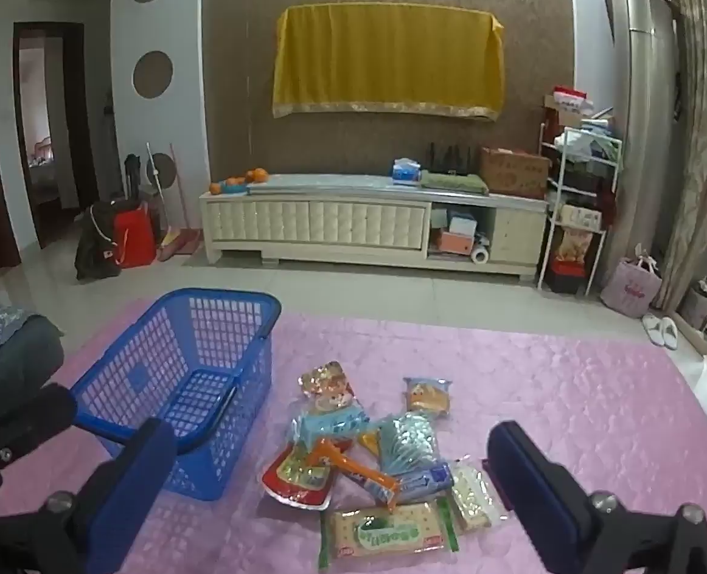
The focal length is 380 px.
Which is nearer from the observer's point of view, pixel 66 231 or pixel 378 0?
pixel 378 0

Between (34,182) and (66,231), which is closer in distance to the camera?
(66,231)

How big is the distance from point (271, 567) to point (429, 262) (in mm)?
1602

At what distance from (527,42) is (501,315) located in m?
1.423

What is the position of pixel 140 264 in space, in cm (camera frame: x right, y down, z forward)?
(-120.1, -14.5, 185.8)

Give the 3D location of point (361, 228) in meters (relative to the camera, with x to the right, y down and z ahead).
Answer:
(0.037, -0.271, 1.723)

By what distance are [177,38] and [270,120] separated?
79.1 centimetres

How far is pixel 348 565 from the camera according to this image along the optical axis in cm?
27.4

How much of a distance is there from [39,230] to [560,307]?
3642 mm

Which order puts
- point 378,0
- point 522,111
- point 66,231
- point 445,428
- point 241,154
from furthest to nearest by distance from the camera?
point 66,231, point 241,154, point 522,111, point 378,0, point 445,428

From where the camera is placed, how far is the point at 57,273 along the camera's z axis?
1.825 meters

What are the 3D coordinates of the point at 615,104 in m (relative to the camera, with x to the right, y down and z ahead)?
(1.367, -0.974, 1.403)

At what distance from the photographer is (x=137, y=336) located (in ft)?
1.300

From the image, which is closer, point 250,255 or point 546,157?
point 546,157

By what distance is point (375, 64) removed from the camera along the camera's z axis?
158.7 cm

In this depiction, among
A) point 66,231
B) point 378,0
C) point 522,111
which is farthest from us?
point 66,231

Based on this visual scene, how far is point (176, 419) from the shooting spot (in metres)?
0.419

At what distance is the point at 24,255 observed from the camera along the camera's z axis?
203.8 cm

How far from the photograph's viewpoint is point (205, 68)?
1713mm

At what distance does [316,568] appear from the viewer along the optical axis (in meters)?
0.268

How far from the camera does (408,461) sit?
35.0cm

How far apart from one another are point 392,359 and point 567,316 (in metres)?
1.313

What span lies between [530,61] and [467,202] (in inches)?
35.86
